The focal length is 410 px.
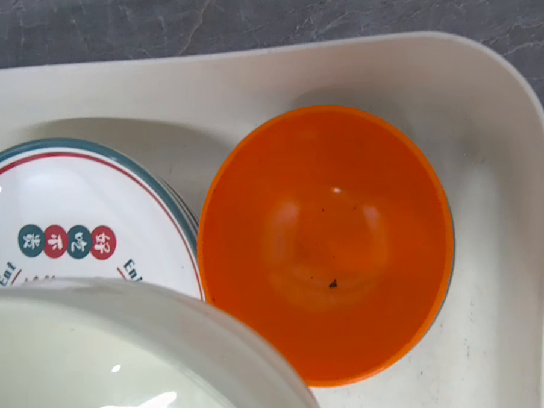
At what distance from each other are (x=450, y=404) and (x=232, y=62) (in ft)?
0.63

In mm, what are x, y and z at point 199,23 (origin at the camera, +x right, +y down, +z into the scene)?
(-44, -108, 287)

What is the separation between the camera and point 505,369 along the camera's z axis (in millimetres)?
185

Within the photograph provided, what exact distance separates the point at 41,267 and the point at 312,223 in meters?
0.17

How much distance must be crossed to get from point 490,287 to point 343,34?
16.3 centimetres

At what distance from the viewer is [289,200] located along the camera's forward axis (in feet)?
0.68

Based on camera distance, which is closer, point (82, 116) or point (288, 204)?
point (288, 204)

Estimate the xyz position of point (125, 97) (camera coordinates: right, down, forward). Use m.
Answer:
(-0.073, -0.050, 0.232)

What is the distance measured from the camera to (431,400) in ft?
0.65

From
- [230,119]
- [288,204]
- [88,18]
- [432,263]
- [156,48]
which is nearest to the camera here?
[432,263]

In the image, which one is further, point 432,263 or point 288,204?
point 288,204

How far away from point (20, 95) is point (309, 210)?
160 millimetres

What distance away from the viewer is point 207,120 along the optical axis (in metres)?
0.25

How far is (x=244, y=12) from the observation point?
0.28 meters

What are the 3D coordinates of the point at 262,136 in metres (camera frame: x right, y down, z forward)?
(-0.003, -0.027, 0.186)

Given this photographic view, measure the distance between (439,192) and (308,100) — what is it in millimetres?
86

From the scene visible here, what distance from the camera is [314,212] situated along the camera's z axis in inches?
8.28

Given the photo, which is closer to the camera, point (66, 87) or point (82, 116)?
point (66, 87)

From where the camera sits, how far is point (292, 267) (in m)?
0.21

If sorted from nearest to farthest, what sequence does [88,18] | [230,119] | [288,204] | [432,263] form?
1. [432,263]
2. [288,204]
3. [230,119]
4. [88,18]

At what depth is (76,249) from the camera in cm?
26.0

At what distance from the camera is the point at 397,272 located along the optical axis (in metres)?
0.19

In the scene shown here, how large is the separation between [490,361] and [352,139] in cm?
13.0
